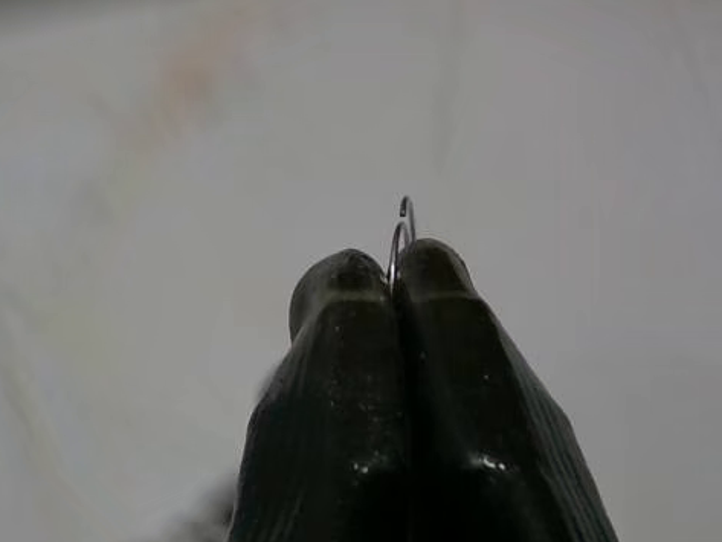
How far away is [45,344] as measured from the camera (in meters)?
0.17

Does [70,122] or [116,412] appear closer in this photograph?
[116,412]

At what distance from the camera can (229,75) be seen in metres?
0.27

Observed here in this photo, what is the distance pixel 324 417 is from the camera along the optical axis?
61 mm

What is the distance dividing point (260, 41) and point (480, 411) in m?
0.27

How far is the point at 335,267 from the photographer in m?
0.09

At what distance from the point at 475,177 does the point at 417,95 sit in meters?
0.06

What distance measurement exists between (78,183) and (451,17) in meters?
0.20

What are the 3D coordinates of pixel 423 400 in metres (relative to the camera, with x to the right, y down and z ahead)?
(0.006, 0.013, 0.065)

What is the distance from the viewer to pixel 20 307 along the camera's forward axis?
0.18 metres

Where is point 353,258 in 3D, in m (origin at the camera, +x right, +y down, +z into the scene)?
(-0.001, -0.002, 0.092)

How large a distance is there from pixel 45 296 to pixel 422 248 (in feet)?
0.45

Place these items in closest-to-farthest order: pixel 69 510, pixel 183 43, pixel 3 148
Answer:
pixel 69 510 < pixel 3 148 < pixel 183 43

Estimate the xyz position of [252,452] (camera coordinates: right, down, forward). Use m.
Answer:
(-0.011, 0.018, 0.062)

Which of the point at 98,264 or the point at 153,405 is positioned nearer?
the point at 153,405

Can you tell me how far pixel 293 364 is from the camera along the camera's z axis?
0.226 feet

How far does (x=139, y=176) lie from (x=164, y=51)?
0.09 m

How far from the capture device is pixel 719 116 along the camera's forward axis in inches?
10.57

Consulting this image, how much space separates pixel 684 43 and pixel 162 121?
25.7 cm

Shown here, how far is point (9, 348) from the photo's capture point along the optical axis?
6.73 inches

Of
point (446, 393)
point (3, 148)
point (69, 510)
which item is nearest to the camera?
point (446, 393)

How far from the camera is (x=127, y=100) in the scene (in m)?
0.25
